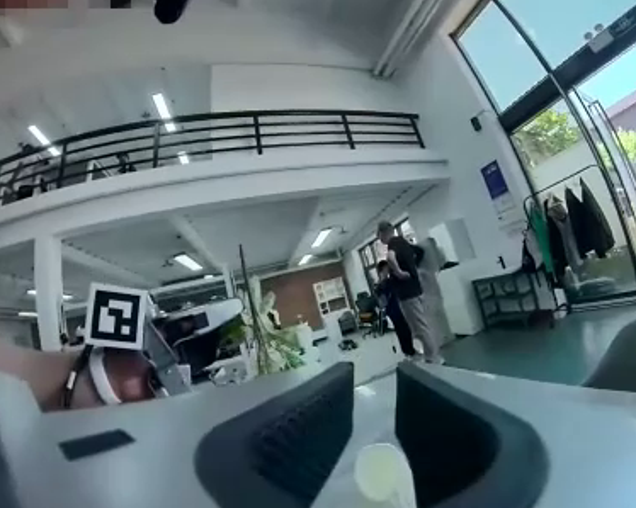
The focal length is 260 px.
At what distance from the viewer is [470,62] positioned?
2.361 metres

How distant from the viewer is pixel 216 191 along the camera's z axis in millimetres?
2393

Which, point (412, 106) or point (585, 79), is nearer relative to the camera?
point (585, 79)

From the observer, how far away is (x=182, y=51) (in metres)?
2.808

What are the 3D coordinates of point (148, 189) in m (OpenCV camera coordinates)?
(-1.606, -0.570, 2.257)

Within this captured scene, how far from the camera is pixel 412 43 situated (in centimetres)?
280.5

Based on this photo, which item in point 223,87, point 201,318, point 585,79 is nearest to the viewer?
point 201,318

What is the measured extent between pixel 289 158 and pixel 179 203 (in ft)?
3.745

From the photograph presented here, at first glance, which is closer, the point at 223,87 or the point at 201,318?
the point at 201,318

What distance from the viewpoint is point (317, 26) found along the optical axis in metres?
3.171

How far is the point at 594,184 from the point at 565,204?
36.7 cm

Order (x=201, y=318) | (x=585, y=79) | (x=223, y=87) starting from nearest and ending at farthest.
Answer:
(x=201, y=318)
(x=585, y=79)
(x=223, y=87)

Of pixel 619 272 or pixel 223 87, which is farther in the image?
pixel 223 87

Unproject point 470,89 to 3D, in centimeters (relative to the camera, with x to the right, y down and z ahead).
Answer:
(174.4, -202.3, 234.6)

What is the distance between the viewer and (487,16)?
6.197 feet

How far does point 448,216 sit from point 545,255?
159.4 cm

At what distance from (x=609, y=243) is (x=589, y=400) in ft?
7.375

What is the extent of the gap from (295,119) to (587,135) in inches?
127.42

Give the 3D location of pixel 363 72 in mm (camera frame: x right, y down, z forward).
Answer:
(585, -2887, 3456)

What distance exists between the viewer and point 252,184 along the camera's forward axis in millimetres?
2475

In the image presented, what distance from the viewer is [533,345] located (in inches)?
65.84

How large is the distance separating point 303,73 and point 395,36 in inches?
55.90

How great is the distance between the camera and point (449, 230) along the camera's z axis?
3.017m
